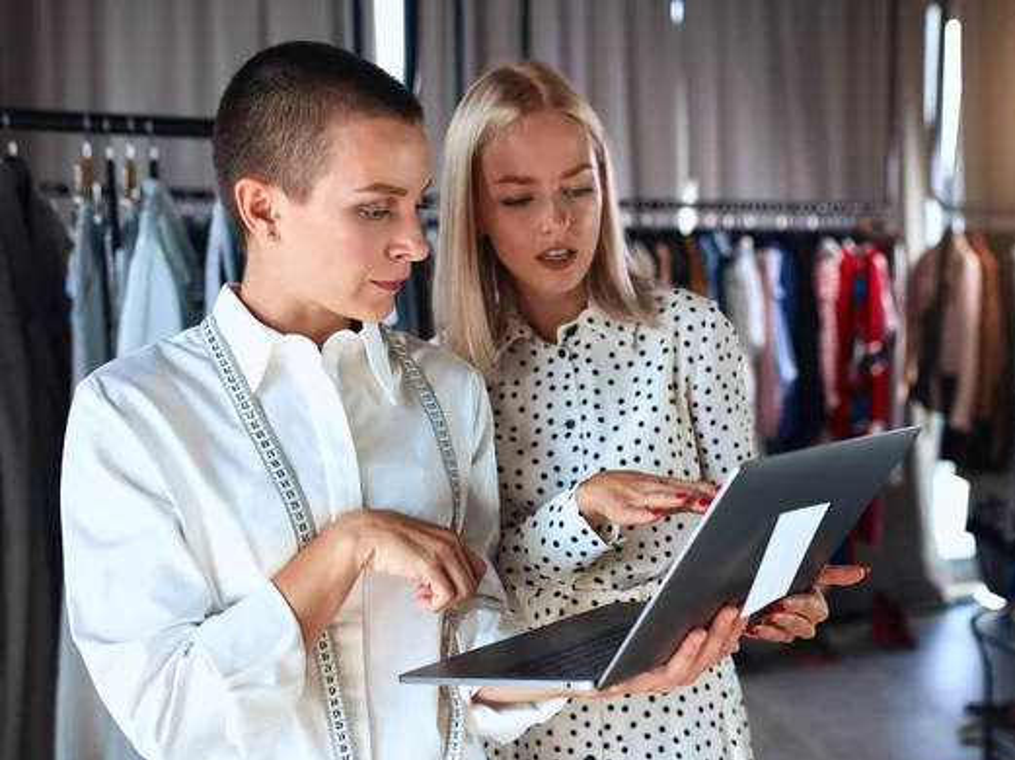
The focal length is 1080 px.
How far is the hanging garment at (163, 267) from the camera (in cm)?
206.4
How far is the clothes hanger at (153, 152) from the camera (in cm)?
226.8
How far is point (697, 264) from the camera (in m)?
3.78
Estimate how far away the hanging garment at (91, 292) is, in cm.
207.0
